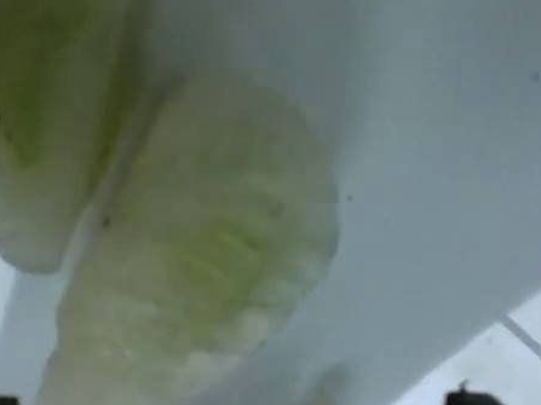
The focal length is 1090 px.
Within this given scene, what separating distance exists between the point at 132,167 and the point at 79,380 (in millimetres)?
38

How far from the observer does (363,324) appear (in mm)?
184

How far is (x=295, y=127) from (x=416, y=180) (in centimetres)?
2.3

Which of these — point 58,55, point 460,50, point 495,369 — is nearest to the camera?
point 58,55

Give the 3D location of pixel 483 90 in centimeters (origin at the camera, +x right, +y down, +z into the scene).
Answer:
(3.3, -1.8, 17.3)

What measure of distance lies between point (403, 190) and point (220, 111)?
0.111 feet

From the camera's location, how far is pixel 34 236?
148 mm

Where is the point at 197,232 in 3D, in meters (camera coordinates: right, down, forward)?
(-0.011, 0.004, 0.159)

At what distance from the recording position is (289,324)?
0.18 m

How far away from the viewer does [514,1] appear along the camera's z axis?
16.9 centimetres

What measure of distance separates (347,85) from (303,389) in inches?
2.10

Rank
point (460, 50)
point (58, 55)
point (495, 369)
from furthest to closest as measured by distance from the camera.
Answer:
point (495, 369) → point (460, 50) → point (58, 55)

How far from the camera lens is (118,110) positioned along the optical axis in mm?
152

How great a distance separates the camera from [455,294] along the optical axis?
0.606ft

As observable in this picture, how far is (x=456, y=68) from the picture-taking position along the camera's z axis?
171 millimetres

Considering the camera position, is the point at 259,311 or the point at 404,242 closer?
the point at 259,311

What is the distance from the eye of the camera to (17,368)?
17.5 centimetres

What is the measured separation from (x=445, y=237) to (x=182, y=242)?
47mm

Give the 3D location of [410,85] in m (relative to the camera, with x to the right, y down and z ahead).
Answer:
(0.022, -0.018, 0.170)

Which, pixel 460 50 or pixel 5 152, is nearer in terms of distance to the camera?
pixel 5 152

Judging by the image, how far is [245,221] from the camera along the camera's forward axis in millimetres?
157

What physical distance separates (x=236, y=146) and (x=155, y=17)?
0.02 metres
